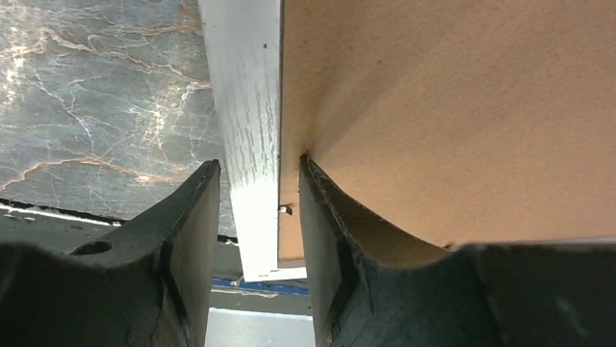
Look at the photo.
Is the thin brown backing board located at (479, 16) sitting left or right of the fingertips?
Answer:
right
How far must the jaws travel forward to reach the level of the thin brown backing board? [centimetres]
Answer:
about 0.9 centimeters
